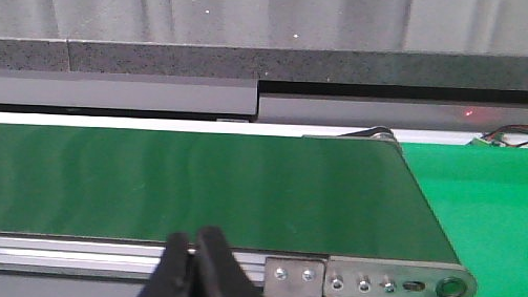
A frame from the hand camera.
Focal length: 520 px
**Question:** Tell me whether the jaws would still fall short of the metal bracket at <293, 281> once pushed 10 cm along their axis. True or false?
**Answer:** True.

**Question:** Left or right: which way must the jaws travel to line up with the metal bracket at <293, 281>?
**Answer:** Right.

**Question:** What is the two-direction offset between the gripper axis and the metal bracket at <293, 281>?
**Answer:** 5.7 cm to the right and 12.0 cm down.

